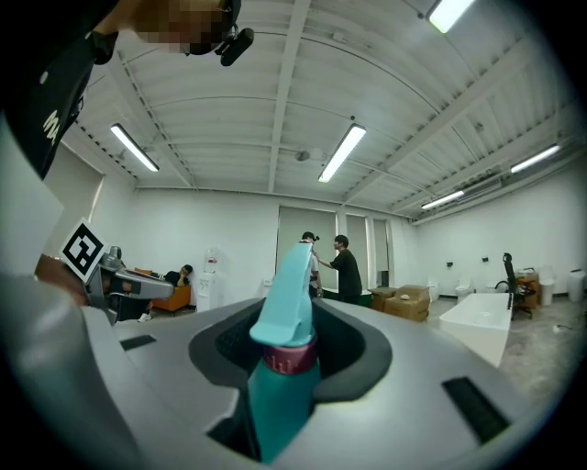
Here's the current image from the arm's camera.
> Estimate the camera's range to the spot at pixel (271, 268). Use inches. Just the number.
111.9
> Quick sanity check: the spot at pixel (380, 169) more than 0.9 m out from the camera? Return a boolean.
True
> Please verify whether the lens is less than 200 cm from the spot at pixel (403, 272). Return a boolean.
False
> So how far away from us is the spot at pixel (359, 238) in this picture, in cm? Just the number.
350.6
